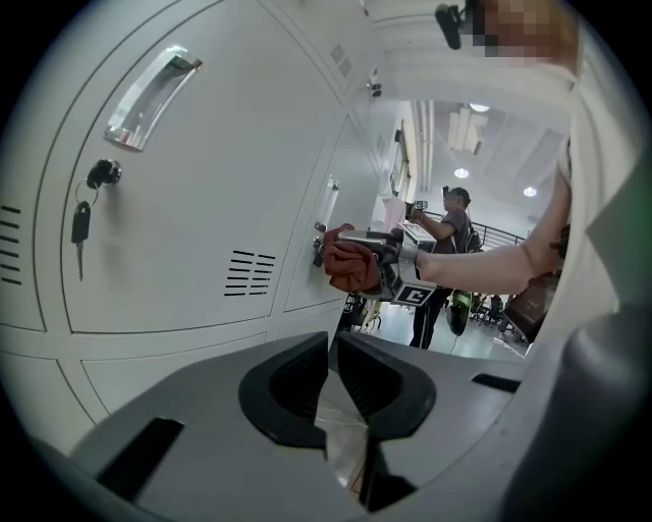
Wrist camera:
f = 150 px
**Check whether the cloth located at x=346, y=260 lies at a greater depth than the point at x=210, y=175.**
Yep

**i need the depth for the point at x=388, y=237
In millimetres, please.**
269

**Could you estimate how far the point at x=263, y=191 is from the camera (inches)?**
6.8

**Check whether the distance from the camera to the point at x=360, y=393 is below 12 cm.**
Yep

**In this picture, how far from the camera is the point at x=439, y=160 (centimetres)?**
318.7

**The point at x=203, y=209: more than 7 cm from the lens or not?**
Yep

